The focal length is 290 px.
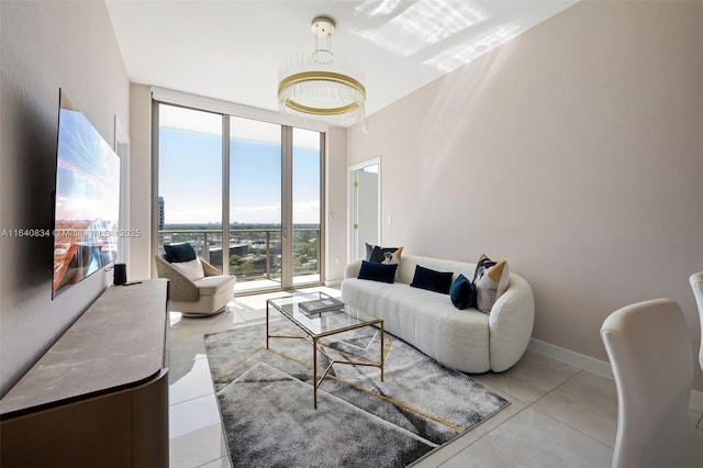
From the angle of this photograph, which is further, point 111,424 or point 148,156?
point 148,156

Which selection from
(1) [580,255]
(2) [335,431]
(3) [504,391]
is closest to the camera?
(2) [335,431]

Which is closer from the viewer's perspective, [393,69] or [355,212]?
[393,69]

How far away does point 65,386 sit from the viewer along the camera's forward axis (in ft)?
3.20

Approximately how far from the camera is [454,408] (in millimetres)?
1864

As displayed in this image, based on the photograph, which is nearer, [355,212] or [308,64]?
[308,64]

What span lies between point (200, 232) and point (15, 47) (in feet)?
11.7

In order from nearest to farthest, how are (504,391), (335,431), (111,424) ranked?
(111,424)
(335,431)
(504,391)

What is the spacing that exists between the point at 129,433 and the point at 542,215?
315 cm

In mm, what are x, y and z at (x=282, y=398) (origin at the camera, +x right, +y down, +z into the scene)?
(-457, 1093, 1950)

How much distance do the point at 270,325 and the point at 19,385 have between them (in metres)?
2.37

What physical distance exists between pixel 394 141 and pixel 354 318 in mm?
3010

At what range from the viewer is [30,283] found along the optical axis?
4.04 ft

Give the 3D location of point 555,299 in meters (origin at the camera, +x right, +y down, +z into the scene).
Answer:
(1.83, 0.59, 2.63)

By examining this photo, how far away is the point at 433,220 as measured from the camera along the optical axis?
12.5 feet

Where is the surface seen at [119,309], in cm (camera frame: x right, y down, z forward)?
(-151, 49, 191)

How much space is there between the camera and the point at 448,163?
3.59m

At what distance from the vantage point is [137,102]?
152 inches

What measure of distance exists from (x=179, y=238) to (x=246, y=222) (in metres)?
0.98

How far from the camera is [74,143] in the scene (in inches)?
57.4

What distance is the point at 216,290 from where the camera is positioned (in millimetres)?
3496

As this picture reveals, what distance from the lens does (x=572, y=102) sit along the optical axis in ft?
8.19

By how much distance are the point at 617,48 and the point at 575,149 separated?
29.9 inches
